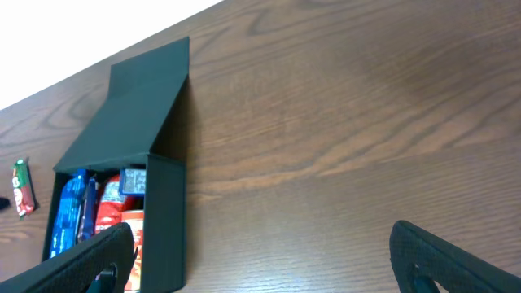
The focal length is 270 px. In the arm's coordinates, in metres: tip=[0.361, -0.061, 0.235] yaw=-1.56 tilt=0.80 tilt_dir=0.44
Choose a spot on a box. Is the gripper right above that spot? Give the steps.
Box: pixel (115, 146)
Where the gripper would land: (339, 228)
Gap right in the picture ~ -0.306 m
Gap up in the picture ~ 0.113 m
Picture right, in the arm's axes = (cos(yaw), sin(yaw)) = (cos(-1.56), sin(-1.56)) = (0.011, -1.000)
Picture up, in the arm's axes = (-sin(yaw), cos(yaw)) = (1.000, 0.011)
Move = gap right * picture right + gap up * picture up = -0.306 * (0.011, -1.000) + 0.113 * (1.000, 0.011) = (0.110, 0.307) m
New position = tip + move = (0.361, -0.061) + (0.110, 0.307) = (0.471, 0.246) m
Distance to move = sqrt(0.110**2 + 0.307**2) = 0.326 m
Lined up (within 0.02 m)? 0.326 >= 0.02, so no
